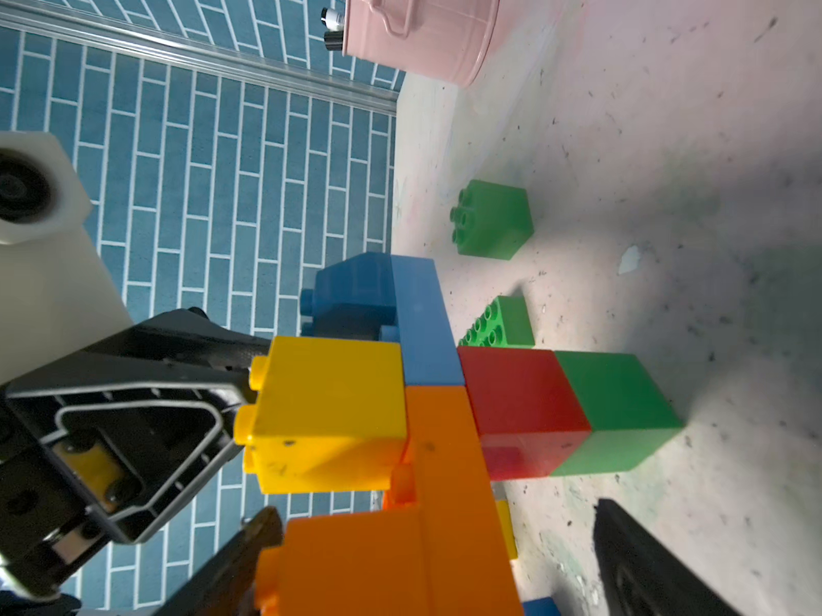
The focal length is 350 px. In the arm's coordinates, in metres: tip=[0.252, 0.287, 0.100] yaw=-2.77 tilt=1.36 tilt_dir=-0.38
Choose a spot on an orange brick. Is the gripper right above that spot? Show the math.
Orange brick: pixel (385, 565)
Going straight down, the gripper lands at: (681, 500)
Error right in the image: about 0.025 m (measured in the arm's xy plane; from this camera angle, the point appears left of the landing spot)
Error up in the image: about -0.001 m
Image right, in the arm's axes = (cos(yaw), sin(yaw)) = (cos(-2.77), sin(-2.77)) = (-0.932, -0.363)
Image up, in the arm's axes = (-sin(yaw), cos(yaw)) = (0.363, -0.932)
Move = error right * image right + error up * image up = 0.025 * (-0.932, -0.363) + (-0.001) * (0.363, -0.932) = (-0.024, -0.008) m
Goal = tip + move = (0.252, 0.287) + (-0.024, -0.008) = (0.228, 0.279) m
Length of the move = sqrt((-0.024)^2 + (-0.008)^2) = 0.025 m
Lined up (within 0.02 m)? 0.025 >= 0.02, so no
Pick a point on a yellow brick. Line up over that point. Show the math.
Yellow brick: pixel (331, 406)
Going straight down, the gripper lands at: (681, 500)
Error right in the image: about 0.003 m
Error up in the image: about 0.027 m
Image right, in the arm's axes = (cos(yaw), sin(yaw)) = (cos(-2.77), sin(-2.77)) = (-0.932, -0.363)
Image up, in the arm's axes = (-sin(yaw), cos(yaw)) = (0.363, -0.932)
Move = error right * image right + error up * image up = 0.003 * (-0.932, -0.363) + 0.027 * (0.363, -0.932) = (0.007, -0.026) m
Goal = tip + move = (0.252, 0.287) + (0.007, -0.026) = (0.259, 0.261) m
Length of the move = sqrt(0.007^2 + (-0.026)^2) = 0.027 m
Lined up before moving (within 0.02 m)? 0.027 >= 0.02, so no
